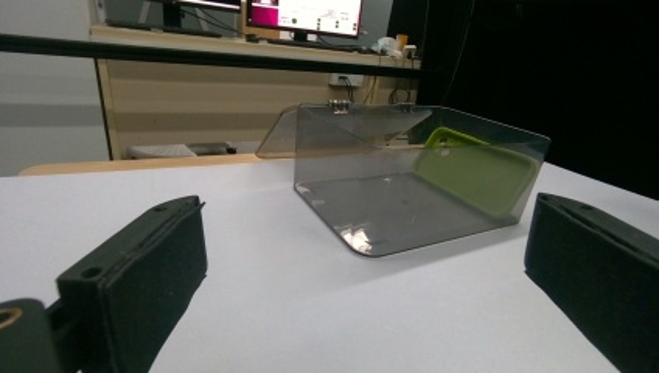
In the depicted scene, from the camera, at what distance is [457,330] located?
22.1 cm

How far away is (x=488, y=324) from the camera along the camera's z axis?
9.04 inches

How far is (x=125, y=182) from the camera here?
36.5 cm

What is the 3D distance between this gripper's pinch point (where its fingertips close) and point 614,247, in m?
0.067

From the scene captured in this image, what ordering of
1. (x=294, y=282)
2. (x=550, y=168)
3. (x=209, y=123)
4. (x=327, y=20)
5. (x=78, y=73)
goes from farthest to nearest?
(x=327, y=20), (x=209, y=123), (x=78, y=73), (x=550, y=168), (x=294, y=282)

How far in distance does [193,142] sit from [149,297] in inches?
57.84

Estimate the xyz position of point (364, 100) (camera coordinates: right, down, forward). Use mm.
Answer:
(174, -437, 1705)

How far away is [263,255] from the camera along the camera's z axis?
10.76 inches

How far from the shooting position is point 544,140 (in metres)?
0.343

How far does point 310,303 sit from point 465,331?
0.104 metres

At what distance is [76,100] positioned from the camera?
1138 millimetres

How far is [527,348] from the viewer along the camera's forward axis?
8.36 inches

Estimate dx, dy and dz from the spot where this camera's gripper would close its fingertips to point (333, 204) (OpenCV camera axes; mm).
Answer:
(-6, 9, 197)

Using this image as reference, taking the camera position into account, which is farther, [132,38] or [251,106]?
[251,106]

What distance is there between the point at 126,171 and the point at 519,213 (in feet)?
1.472

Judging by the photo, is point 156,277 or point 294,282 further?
point 294,282

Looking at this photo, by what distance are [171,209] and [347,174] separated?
0.207 metres

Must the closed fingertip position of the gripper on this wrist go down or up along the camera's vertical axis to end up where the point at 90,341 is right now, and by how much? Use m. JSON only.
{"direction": "down", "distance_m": 0.018}

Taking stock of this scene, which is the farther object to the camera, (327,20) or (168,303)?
(327,20)

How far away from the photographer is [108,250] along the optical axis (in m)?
0.063

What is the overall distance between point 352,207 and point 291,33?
68.43 inches

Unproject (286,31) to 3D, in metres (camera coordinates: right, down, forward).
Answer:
(-0.227, -0.813, 1.766)

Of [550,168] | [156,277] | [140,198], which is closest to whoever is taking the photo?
[156,277]

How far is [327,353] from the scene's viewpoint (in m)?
0.194

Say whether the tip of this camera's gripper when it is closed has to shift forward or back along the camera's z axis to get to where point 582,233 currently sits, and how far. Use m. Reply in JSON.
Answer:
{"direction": "back", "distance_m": 0.037}

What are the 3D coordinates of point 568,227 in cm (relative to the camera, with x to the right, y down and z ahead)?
(5.7, 1.0, 8.0)

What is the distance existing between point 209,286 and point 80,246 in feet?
0.374
